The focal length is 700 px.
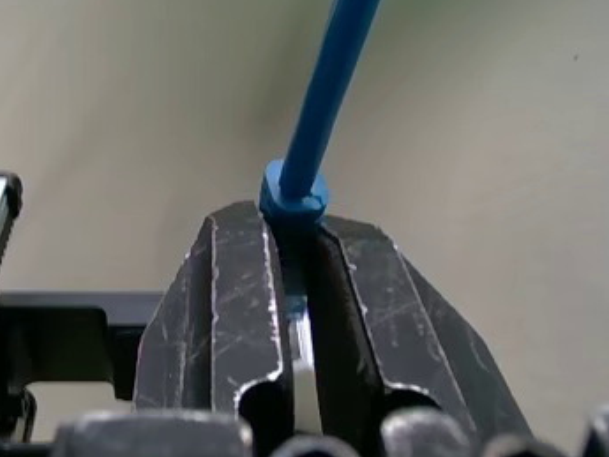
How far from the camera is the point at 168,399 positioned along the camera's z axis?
6.1cm

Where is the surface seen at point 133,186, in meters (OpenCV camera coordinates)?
(-0.053, -0.013, 0.211)

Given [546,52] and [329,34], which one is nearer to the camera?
[329,34]

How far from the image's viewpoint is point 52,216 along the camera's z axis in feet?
0.736

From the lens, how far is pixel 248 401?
0.063 metres

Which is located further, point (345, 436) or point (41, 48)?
point (41, 48)

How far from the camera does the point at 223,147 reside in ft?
0.654

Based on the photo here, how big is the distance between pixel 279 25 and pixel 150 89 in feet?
0.163

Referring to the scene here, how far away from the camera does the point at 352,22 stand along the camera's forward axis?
7.7 centimetres

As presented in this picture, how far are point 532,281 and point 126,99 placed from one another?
5.96 inches

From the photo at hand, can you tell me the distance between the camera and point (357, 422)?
0.069 meters

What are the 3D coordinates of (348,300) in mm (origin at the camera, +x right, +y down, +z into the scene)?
(5, 8, 76)

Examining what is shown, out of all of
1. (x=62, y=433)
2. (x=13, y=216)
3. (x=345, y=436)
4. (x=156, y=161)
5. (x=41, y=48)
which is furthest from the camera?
(x=41, y=48)

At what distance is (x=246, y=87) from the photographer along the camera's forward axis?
207 mm

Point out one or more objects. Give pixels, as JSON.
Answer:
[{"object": "blue cable", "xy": [359, 25]}]

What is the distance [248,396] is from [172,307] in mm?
15

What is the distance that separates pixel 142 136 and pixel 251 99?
0.042m

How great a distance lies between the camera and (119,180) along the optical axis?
0.216 m
